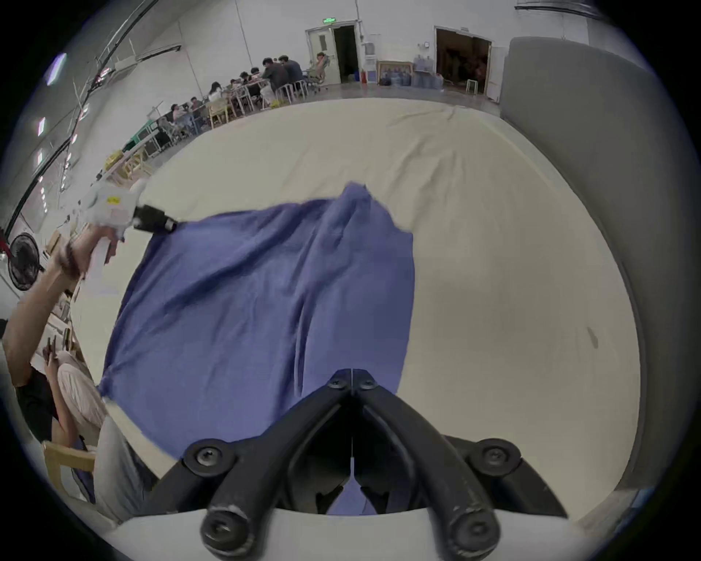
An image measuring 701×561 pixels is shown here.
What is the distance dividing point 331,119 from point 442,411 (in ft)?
2.752

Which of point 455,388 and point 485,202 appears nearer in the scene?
point 455,388

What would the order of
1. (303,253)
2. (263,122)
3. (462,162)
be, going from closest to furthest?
(303,253) → (462,162) → (263,122)

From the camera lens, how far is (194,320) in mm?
231

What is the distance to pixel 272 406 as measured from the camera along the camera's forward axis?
17.5cm

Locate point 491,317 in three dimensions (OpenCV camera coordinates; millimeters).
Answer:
(162, 42, 201)

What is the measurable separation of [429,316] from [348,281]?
0.329 ft

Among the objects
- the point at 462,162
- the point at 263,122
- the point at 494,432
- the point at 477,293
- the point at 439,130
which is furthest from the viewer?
the point at 263,122

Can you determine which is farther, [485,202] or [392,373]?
[485,202]

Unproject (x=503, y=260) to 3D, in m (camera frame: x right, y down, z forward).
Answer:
(0.213, -0.027, 0.237)

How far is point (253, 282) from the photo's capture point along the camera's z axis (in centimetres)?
25.3

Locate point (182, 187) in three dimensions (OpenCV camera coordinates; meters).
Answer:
(-0.559, -0.308, 0.494)

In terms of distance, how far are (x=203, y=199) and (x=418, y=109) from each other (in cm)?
85.4

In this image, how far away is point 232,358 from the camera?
0.202 metres

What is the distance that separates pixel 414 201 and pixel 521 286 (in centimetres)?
20.7

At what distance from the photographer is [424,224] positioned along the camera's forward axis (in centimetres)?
28.1

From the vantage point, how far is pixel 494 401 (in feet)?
0.504

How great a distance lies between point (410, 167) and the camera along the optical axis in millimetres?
366

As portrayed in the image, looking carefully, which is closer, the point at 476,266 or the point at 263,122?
the point at 476,266

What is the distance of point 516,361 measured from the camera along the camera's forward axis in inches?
6.66

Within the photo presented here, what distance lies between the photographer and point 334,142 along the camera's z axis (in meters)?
0.465

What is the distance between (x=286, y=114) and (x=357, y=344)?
106.5 cm

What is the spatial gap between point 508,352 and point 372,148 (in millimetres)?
481
